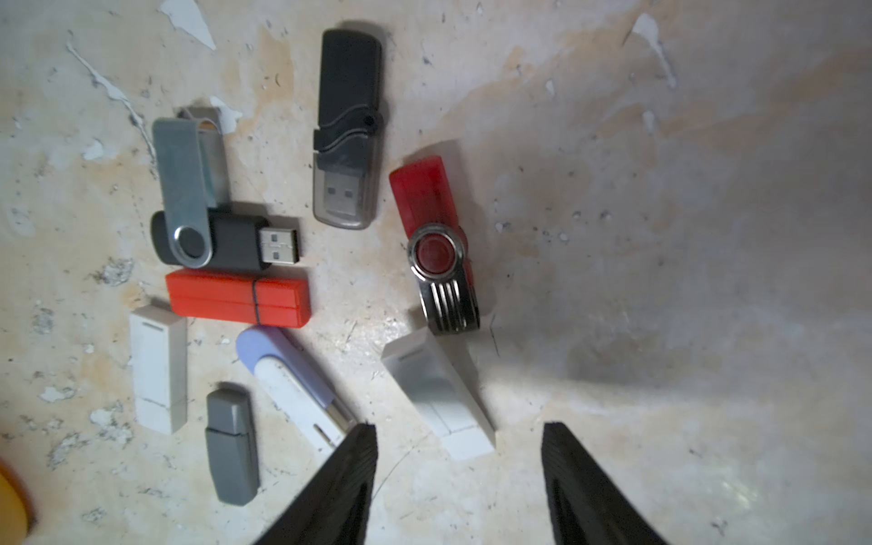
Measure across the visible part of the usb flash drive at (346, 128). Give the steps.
Real size ≈ 2.0 cm
Endpoints: (318, 126), (378, 131)
Size in the image = √((378 − 318)² + (131 − 126)²) = 60 px
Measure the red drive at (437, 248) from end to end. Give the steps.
Real size ≈ 5.4 cm
Endpoints: (416, 161), (457, 332)
Size in the image = √((457 − 416)² + (332 − 161)²) = 176 px
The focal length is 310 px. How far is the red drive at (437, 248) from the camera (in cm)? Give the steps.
Depth = focal length × real size ÷ size in the image = 310 × 5.4 ÷ 176 = 9.5 cm
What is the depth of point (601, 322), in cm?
10.6
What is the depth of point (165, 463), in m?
0.16
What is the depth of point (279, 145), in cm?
10.7
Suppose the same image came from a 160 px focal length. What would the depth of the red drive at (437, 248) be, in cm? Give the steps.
Depth = focal length × real size ÷ size in the image = 160 × 5.4 ÷ 176 = 4.9 cm
